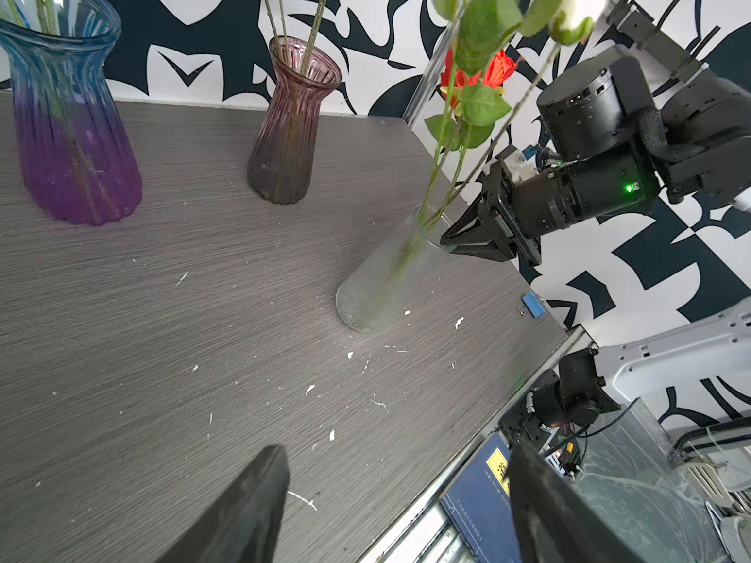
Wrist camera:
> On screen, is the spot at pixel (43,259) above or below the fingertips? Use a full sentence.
In the image, the spot at pixel (43,259) is above the fingertips.
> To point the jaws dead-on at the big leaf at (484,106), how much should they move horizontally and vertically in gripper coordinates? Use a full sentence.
The gripper should go 0.091 m to the right and 0.087 m up.
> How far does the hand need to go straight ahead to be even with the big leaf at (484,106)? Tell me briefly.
0.296 m more.
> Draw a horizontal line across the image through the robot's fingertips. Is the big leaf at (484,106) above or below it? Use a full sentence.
In the image, the big leaf at (484,106) is above the robot's fingertips.
